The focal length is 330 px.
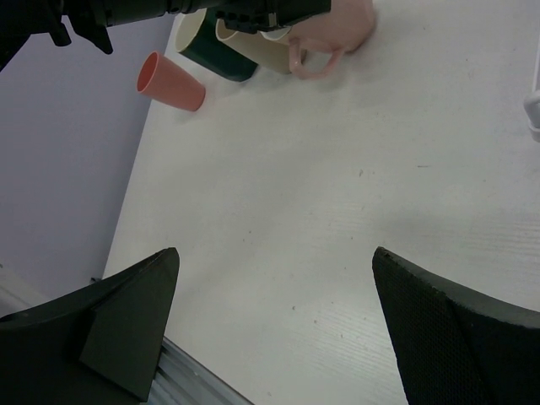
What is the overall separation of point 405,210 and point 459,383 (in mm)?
236

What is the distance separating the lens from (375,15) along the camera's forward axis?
0.377 metres

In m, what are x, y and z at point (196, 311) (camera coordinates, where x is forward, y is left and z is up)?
(0.483, 0.118, -0.152)

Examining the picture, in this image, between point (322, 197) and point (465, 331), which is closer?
point (465, 331)

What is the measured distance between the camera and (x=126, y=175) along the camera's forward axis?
83.6 centimetres

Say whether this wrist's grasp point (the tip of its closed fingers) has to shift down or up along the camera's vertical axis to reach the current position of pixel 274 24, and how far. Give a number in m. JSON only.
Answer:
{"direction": "up", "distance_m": 0.166}

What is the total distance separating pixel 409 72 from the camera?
0.329 metres

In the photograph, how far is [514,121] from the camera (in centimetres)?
25.4

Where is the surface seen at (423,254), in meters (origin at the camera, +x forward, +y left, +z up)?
(0.278, -0.123, -0.039)

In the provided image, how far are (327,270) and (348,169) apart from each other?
10.9 centimetres

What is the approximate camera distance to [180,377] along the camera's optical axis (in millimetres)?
467

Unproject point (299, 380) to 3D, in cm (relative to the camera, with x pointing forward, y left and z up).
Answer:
(33.4, -2.3, -17.4)

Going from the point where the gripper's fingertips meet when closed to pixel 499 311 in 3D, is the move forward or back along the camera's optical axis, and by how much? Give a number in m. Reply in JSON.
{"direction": "back", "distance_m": 0.075}

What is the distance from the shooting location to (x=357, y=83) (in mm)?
374

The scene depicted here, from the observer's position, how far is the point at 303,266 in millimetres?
365

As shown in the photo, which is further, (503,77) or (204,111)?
(204,111)

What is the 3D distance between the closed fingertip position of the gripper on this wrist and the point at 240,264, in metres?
0.300

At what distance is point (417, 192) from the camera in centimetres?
29.5

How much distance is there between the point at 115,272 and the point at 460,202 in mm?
701

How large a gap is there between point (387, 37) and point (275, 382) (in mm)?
392

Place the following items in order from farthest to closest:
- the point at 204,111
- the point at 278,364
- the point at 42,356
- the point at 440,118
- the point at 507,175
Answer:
1. the point at 204,111
2. the point at 278,364
3. the point at 440,118
4. the point at 507,175
5. the point at 42,356

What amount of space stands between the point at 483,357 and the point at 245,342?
0.365 metres

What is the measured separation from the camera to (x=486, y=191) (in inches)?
10.08

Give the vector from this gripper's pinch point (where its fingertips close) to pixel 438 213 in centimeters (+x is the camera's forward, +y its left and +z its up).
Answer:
(12.8, -13.7, 1.3)

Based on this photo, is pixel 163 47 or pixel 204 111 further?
pixel 163 47

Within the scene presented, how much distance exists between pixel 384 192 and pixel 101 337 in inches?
11.03

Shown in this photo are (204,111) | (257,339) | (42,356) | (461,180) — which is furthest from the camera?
(204,111)
